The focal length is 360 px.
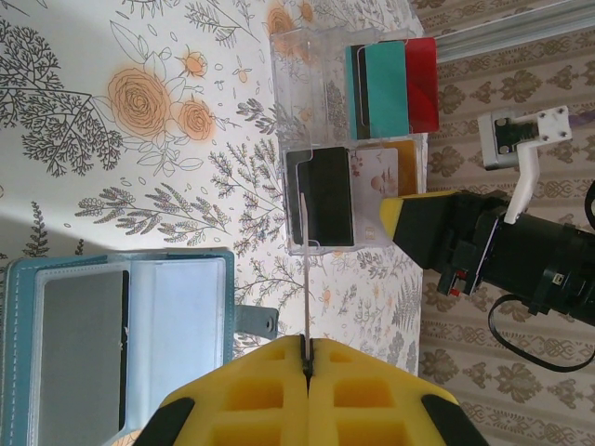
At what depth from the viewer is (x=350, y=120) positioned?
337 mm

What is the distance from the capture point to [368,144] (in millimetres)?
337

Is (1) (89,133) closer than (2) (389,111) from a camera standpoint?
Yes

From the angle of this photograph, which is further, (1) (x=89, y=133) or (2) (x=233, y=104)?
(2) (x=233, y=104)

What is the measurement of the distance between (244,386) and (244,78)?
26.7 centimetres

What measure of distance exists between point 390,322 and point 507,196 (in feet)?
1.06

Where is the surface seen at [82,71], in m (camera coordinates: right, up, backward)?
(-0.115, 0.080, -0.188)

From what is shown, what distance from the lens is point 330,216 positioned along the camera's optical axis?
0.32 meters

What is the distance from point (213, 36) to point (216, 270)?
0.17 meters

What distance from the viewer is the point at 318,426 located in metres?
0.06

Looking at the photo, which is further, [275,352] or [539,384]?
[539,384]

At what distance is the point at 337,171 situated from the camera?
317 millimetres

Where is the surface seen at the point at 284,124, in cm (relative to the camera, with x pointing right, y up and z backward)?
(-1.5, 9.1, -33.2)

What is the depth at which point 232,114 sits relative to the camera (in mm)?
279

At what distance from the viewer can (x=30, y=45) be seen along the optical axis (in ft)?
0.56

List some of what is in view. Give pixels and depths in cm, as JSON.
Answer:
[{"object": "teal card", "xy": [385, 87], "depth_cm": 33.2}, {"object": "grey pocket", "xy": [84, 344], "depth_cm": 16.9}]

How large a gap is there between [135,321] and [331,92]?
31.3 centimetres

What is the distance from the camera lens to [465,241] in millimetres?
235
